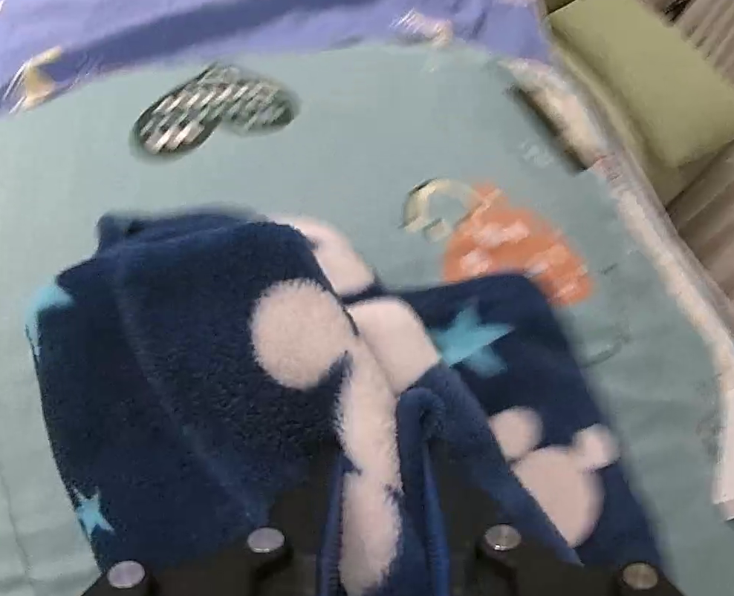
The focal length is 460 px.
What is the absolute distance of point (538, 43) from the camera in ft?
2.700

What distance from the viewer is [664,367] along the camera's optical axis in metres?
0.381

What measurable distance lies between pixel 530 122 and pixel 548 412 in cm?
45.4

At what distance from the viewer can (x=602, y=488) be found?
0.220m

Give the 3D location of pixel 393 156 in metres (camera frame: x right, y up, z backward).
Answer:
(0.022, 0.124, -0.388)

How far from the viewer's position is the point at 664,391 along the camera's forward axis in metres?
0.356

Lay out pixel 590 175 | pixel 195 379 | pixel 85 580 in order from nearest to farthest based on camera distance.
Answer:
pixel 195 379
pixel 85 580
pixel 590 175

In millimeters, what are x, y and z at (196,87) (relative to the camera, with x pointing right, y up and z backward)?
(-161, 202, -382)

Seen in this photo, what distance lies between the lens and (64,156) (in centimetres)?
30.9

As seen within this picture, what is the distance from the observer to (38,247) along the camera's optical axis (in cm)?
26.4

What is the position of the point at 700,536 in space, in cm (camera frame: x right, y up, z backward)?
(29.7, -20.5, -28.6)

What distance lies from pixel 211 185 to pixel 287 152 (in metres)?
0.071

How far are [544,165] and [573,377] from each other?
32.5 cm

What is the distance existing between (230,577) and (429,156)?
391 millimetres

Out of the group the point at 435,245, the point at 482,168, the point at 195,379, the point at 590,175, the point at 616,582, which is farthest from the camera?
the point at 590,175

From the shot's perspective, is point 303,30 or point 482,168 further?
point 303,30

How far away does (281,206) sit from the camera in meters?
0.323

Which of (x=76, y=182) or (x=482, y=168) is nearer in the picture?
(x=76, y=182)

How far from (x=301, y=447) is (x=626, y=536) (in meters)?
0.222

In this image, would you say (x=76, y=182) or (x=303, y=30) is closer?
(x=76, y=182)

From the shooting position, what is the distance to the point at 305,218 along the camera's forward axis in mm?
324

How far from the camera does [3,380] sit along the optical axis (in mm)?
217

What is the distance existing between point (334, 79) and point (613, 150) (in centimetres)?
53.2
